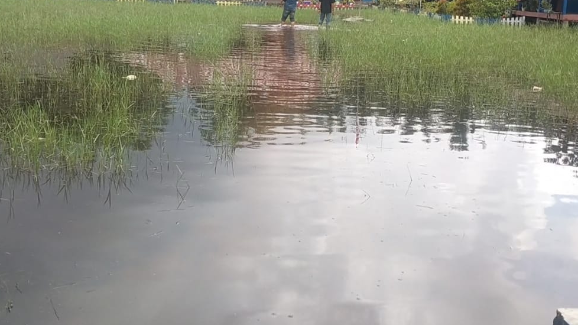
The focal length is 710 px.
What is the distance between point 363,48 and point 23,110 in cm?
847

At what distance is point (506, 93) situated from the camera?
9997mm

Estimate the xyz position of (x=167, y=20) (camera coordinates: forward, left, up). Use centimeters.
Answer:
(1948, 333, 389)

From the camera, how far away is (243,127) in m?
7.36

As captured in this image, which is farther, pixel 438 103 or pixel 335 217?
pixel 438 103

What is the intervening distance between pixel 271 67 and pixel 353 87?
95.2 inches

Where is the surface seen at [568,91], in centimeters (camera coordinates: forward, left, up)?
(997, -394, 100)

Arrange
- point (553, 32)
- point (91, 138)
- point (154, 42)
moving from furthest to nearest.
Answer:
1. point (553, 32)
2. point (154, 42)
3. point (91, 138)

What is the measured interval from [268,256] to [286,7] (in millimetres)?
19424

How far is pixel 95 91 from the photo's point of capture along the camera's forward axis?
860 cm

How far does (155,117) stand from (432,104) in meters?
3.54

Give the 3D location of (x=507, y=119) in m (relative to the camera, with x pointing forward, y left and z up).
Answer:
(8.27, -2.56, 0.50)

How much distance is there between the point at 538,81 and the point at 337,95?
356 centimetres

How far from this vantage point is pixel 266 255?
4132mm

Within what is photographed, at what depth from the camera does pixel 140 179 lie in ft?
18.0

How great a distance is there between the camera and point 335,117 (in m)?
8.11

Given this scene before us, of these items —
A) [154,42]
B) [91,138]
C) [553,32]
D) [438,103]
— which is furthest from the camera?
[553,32]

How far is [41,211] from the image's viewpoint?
15.6 ft

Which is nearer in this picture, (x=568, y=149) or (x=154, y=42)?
(x=568, y=149)

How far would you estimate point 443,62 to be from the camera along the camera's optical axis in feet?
42.1

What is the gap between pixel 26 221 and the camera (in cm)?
457

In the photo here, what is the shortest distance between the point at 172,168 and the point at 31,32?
10.0m
